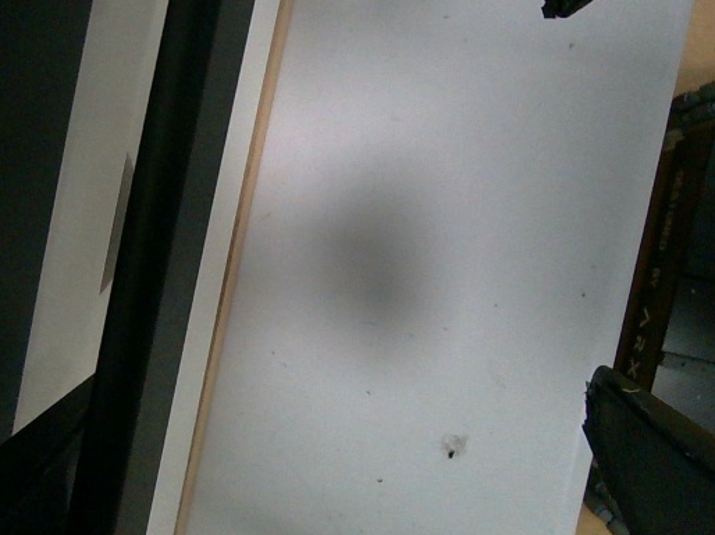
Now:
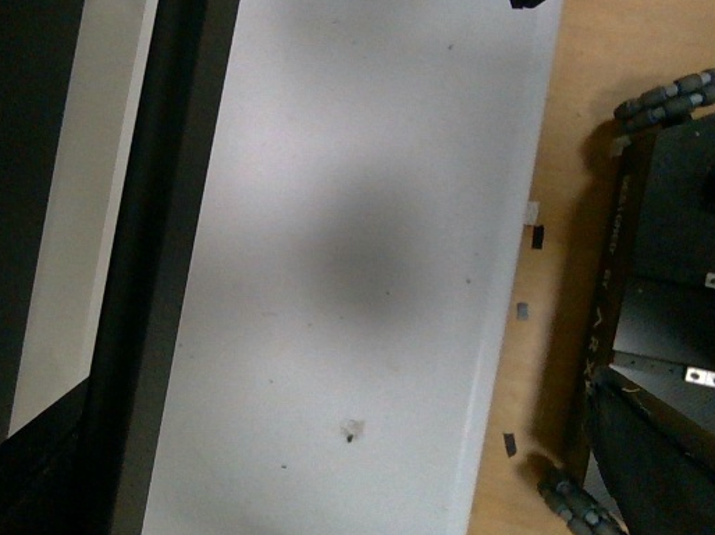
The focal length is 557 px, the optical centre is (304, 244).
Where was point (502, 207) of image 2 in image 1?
[623, 217]
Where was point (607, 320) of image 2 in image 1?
[655, 319]
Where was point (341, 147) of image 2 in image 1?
[449, 151]
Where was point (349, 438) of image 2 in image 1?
[451, 454]
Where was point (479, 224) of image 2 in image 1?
[597, 234]
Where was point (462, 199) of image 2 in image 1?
[579, 208]
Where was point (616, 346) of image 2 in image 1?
[666, 347]
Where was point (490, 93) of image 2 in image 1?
[613, 96]
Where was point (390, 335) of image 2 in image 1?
[497, 348]
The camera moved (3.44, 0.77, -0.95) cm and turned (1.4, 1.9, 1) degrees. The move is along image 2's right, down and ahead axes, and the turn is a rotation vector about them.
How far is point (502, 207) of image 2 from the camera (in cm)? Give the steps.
In image 1: (623, 217)
Lens distortion: small
Corrected for the turn = (623, 217) rotated by (-1.4, -1.9, -1) degrees = (598, 226)
Disparity in x = 598 - 502 = 96 px
Pixels from centre = 598 - 304 = 294 px
Depth = (focal length · move right - pixels from centre · move ahead) / disparity = (557 · 3.44 - 294 · (-0.95)) / 96 = (1916.08 - (-279.3)) / 96 = 2195.38 / 96 = 22.9 cm
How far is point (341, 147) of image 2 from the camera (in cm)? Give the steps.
In image 1: (449, 151)
Lens distortion: small
Corrected for the turn = (449, 151) rotated by (-1.4, -1.9, -1) degrees = (427, 163)
Disparity in x = 427 - 341 = 86 px
Pixels from centre = 427 - 304 = 123 px
Depth = (focal length · move right - pixels from centre · move ahead) / disparity = (557 · 3.44 - 123 · (-0.95)) / 86 = (1916.08 - (-116.85)) / 86 = 2032.93 / 86 = 23.6 cm
